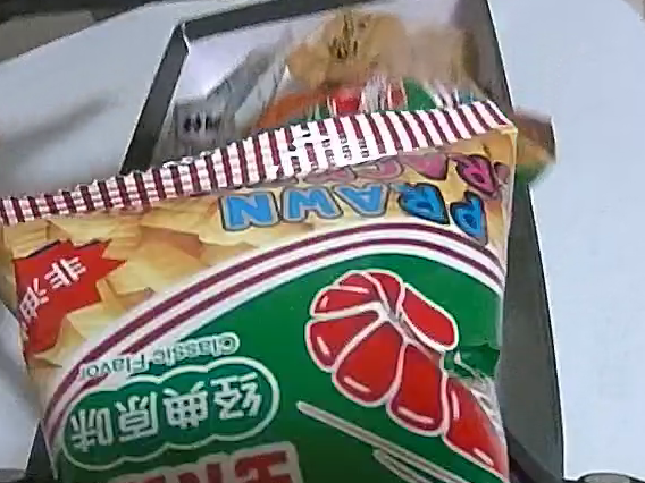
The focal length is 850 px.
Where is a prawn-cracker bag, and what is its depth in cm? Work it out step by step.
Position in the image: (260, 330)
Edges: (42, 418), (494, 394)
Apparent size = √((494 - 42)² + (418 - 394)²) = 453 px
True size ≈ 5.3 cm
Distance from the camera = focal length × true size / apparent size = 850 × 5.3 / 453 = 9.9 cm
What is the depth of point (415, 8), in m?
0.467
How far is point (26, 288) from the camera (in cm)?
9.7
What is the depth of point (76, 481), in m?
0.091
